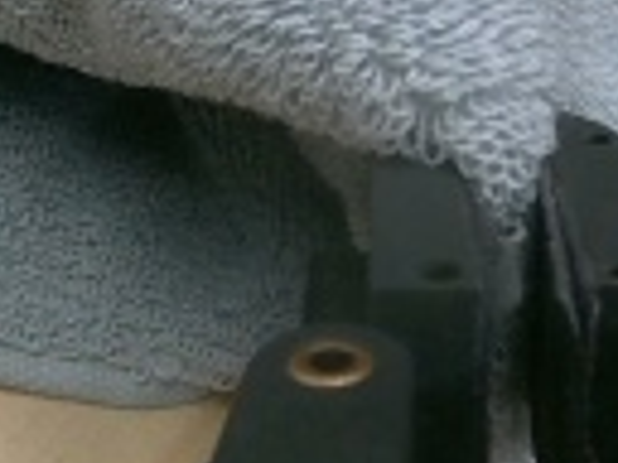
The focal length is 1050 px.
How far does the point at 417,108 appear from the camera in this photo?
0.098m

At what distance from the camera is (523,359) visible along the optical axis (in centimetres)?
9.7

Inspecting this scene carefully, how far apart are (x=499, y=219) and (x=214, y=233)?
79 mm

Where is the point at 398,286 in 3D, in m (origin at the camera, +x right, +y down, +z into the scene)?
(0.007, 0.004, 0.079)

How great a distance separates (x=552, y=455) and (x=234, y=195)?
0.301 feet

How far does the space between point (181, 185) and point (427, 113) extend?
0.267ft

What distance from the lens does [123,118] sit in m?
0.177

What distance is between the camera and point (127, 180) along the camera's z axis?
0.171 metres

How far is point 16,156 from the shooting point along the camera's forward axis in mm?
169

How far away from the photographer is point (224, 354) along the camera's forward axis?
0.161 m

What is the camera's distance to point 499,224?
0.097 m

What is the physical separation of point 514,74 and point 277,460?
0.170 feet

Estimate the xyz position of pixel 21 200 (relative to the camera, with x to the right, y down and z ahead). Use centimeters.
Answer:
(-4.4, -0.5, 16.5)

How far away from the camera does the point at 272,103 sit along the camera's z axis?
10.8 cm

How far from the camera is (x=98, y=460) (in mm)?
152

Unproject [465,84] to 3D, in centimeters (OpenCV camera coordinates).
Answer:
(1.5, -1.4, 9.8)
